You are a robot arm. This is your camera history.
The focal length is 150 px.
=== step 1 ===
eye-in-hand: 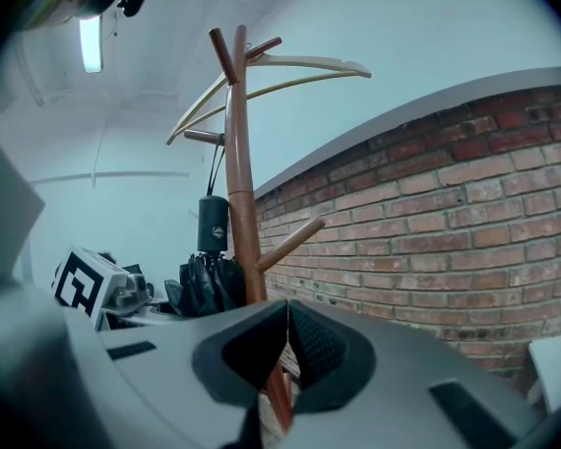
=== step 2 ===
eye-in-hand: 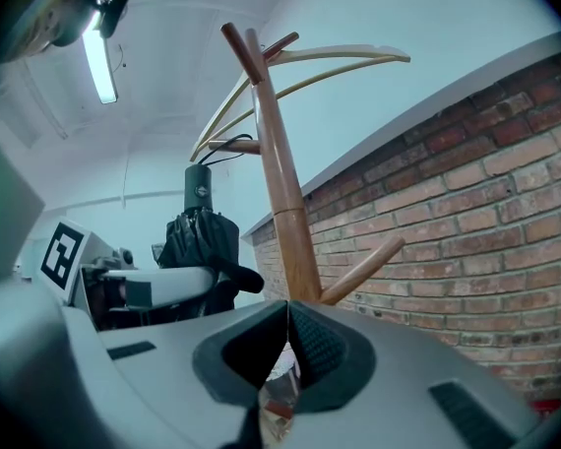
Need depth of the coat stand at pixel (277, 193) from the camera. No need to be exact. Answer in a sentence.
It's 14 cm away.

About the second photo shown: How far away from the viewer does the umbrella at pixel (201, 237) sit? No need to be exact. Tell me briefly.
Around 13 cm.

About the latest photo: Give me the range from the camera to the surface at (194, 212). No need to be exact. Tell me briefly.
15 cm, roughly.

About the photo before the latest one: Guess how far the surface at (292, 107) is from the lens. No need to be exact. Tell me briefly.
Looks like 51 cm.

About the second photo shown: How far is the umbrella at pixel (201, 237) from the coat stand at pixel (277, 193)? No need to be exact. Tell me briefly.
Looks like 8 cm.

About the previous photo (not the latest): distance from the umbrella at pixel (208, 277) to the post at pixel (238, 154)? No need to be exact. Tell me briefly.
roughly 15 cm

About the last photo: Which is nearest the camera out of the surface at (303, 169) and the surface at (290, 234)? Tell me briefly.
Looks like the surface at (290, 234).

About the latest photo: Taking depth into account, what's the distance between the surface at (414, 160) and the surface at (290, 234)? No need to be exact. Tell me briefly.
~48 cm

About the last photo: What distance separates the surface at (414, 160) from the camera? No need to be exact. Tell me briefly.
About 33 cm from the camera.

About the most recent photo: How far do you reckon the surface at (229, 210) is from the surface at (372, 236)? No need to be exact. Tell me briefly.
~178 cm

